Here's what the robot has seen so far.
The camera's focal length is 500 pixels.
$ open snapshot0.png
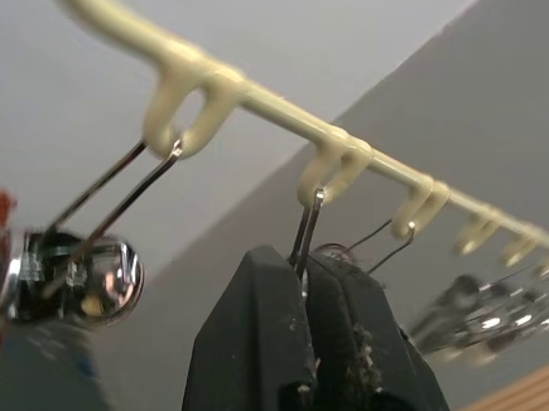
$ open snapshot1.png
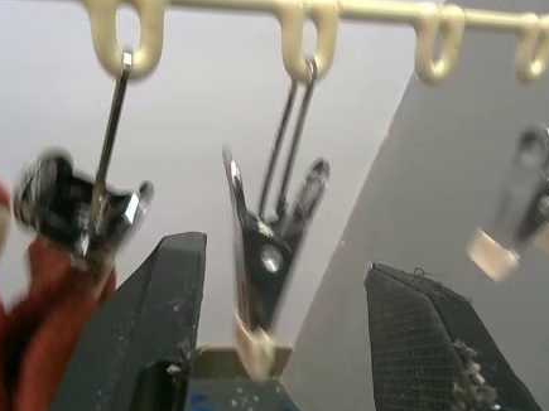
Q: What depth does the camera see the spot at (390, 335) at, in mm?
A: 92
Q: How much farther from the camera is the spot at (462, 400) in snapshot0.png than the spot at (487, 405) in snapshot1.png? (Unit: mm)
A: 396
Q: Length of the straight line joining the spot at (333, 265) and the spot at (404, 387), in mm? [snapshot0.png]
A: 29
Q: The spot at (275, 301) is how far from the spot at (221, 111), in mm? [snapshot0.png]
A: 43
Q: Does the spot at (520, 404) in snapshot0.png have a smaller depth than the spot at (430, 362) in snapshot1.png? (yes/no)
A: No.
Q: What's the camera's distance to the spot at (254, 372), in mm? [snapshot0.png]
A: 65
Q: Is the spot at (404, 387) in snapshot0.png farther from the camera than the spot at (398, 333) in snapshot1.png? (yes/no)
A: No.
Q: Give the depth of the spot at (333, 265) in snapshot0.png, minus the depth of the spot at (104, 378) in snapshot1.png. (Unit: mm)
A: 28
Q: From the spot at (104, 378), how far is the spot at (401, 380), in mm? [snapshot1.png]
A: 50
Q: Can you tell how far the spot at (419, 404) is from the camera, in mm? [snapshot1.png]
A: 77
